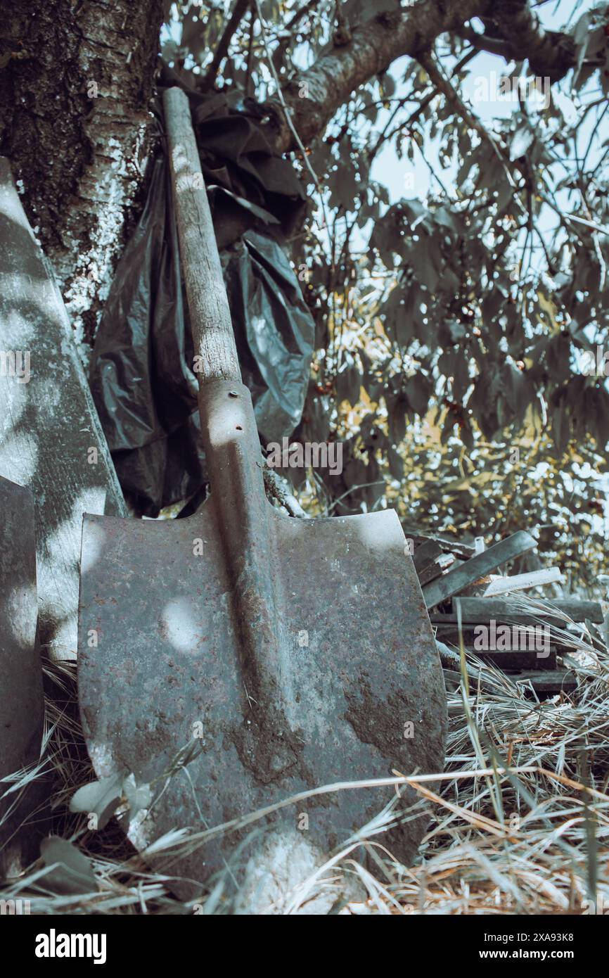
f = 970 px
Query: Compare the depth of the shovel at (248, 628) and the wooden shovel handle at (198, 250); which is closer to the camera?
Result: the shovel
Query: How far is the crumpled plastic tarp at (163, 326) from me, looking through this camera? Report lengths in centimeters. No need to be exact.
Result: 146cm
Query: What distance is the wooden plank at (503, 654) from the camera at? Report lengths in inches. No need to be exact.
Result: 50in
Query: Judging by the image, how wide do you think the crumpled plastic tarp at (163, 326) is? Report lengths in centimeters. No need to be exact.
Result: 33cm
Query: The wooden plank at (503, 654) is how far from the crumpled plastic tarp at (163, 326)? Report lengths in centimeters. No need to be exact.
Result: 69cm
